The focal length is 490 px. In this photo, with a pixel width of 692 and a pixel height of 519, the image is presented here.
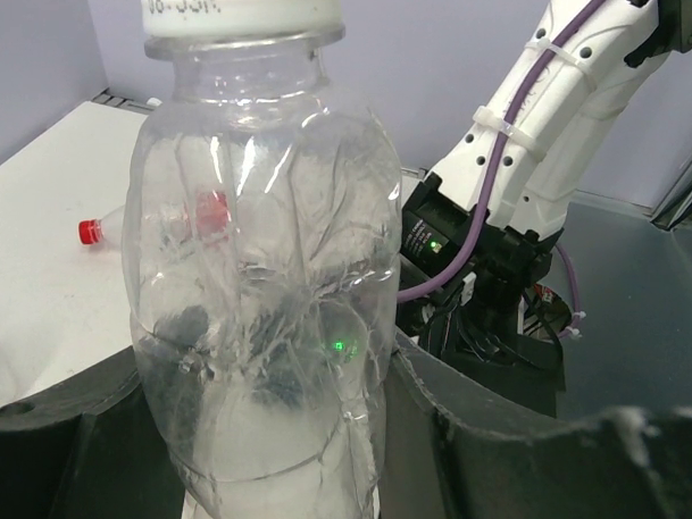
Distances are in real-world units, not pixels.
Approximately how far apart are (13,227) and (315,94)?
738 millimetres

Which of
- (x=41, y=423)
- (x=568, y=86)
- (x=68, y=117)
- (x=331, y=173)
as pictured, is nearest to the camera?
(x=41, y=423)

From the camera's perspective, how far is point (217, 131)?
0.071 m

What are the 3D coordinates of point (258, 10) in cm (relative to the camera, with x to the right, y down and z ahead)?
(-1.2, -3.5, 6.8)

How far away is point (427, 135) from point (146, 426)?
0.823 m

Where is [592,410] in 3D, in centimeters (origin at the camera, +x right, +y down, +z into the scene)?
(27.2, 16.8, 56.7)

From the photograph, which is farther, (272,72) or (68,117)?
(68,117)

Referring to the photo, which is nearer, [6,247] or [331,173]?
[331,173]

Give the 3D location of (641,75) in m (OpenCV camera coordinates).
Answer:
(0.235, -0.147, 0.413)

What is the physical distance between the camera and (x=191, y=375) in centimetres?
7.8

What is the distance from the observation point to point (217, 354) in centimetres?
7.7

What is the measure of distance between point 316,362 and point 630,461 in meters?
0.055

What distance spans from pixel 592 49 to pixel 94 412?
391 millimetres

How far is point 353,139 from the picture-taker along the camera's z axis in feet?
0.277

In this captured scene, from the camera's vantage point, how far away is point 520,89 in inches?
14.59

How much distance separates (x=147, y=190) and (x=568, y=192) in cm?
49.1

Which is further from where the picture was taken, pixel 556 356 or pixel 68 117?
pixel 68 117

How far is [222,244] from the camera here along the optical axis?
73mm

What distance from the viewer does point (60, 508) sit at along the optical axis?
0.059 meters

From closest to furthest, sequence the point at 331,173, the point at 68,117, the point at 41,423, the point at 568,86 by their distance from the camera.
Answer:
the point at 41,423
the point at 331,173
the point at 568,86
the point at 68,117

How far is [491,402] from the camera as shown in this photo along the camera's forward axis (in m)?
0.082

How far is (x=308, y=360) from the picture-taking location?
8.3 centimetres

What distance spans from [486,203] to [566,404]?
0.307m
